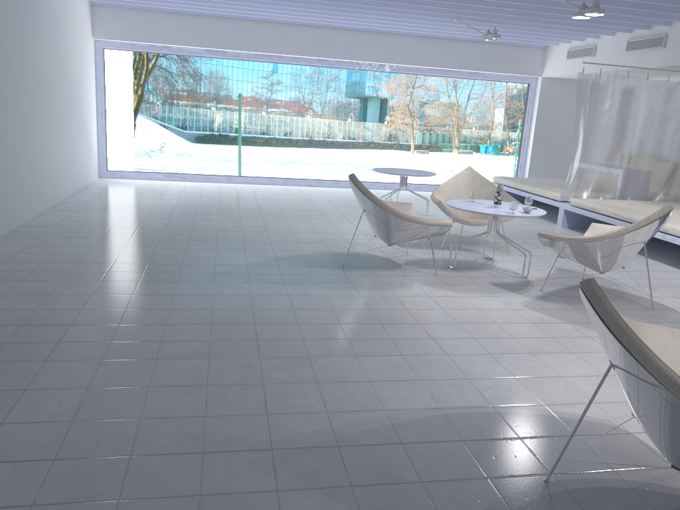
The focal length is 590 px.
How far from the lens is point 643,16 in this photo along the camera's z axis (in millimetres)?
6492

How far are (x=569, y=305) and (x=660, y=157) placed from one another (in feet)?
14.0

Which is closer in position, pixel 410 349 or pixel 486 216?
pixel 410 349

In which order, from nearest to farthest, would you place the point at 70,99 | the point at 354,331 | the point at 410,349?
1. the point at 410,349
2. the point at 354,331
3. the point at 70,99

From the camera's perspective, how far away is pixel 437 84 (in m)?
11.3

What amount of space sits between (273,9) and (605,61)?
15.0 feet

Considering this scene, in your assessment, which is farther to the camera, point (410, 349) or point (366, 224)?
point (366, 224)

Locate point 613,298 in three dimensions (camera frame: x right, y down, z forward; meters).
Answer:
(2.06, 0.33, 4.43)

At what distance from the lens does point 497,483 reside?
6.78 ft

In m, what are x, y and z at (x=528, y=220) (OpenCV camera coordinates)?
(2.49, -0.46, 7.77)

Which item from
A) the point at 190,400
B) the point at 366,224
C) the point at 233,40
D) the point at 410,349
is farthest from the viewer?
the point at 233,40

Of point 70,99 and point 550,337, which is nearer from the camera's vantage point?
point 550,337

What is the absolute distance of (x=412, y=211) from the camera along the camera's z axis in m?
5.27

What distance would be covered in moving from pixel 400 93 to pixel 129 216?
257 inches

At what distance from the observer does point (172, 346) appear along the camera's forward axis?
3027 mm

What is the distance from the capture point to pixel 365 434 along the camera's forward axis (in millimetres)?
2326

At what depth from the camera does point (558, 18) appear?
7.03 metres

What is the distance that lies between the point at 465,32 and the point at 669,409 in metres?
7.88

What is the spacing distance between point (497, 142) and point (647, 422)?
34.4 ft

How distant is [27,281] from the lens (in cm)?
391

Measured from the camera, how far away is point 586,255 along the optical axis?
166 inches

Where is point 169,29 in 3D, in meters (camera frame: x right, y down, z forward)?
(-2.47, -3.27, 8.53)

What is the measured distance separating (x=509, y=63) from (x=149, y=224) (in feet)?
21.6
